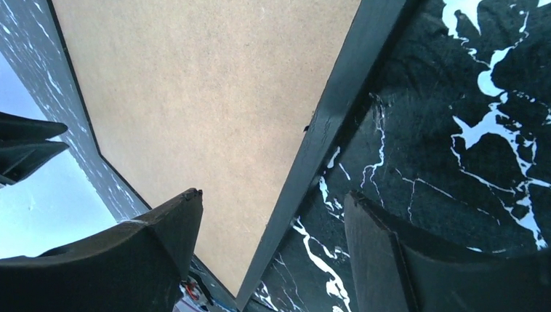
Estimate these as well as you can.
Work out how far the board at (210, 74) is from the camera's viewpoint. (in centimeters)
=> 20.2
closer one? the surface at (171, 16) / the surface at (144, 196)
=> surface at (171, 16)
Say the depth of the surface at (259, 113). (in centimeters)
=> 18.9
